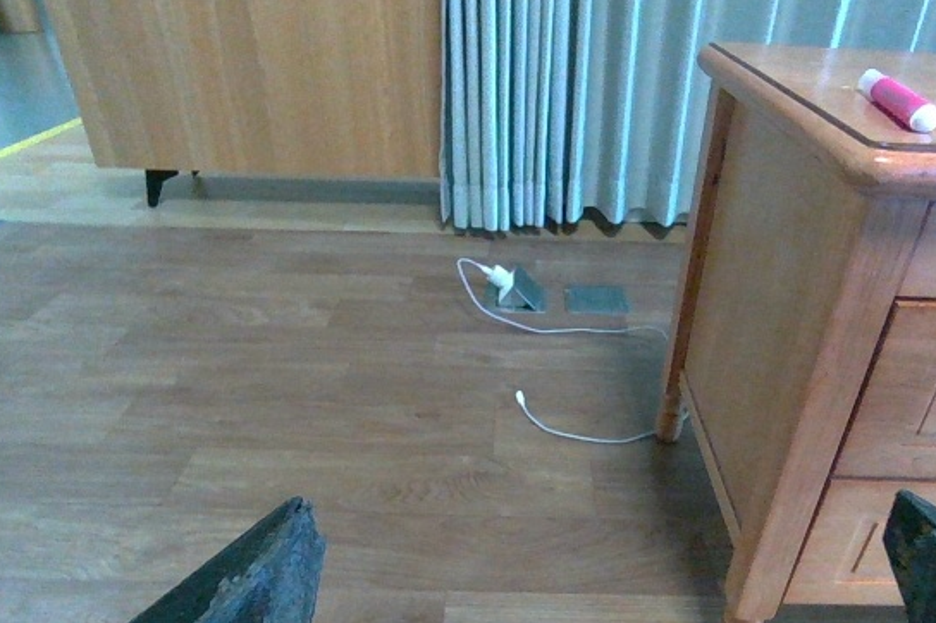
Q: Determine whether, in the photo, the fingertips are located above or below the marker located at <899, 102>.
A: The fingertips appear below the marker located at <899, 102> in the photo.
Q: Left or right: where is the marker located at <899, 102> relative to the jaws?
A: Hmm, right.
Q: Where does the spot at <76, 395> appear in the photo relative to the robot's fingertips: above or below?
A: In the photo, the spot at <76, 395> is above the robot's fingertips.
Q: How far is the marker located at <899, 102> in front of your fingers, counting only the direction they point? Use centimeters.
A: That'd be 37.2 centimeters.
